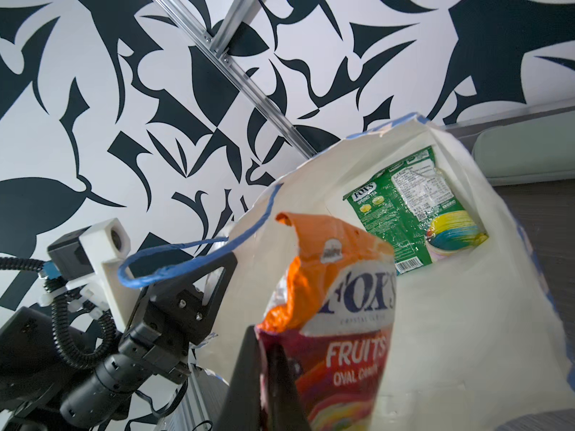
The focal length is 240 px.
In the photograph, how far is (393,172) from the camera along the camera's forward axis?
316 millimetres

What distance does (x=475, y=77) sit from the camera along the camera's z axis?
16.26 inches

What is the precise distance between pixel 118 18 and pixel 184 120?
0.241 m

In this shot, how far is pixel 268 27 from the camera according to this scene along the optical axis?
0.526 metres

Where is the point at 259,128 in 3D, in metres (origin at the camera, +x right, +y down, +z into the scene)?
(-0.091, -0.256, 0.758)

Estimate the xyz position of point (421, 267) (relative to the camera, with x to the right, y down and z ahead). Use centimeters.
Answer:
(18.3, 6.8, 34.2)

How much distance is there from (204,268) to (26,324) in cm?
14.7

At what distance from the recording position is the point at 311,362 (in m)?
0.089

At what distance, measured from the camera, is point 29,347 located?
18.5cm

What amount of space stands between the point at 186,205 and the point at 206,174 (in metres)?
0.100

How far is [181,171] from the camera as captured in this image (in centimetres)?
64.3

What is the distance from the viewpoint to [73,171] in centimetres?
51.8

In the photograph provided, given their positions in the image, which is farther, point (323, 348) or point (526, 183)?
point (526, 183)

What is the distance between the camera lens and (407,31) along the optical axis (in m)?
0.409

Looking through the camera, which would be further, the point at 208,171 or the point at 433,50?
the point at 208,171

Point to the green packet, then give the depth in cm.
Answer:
(412, 216), 32.1 cm

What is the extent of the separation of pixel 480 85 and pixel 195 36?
2.083ft

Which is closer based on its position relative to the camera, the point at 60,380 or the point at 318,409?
the point at 318,409
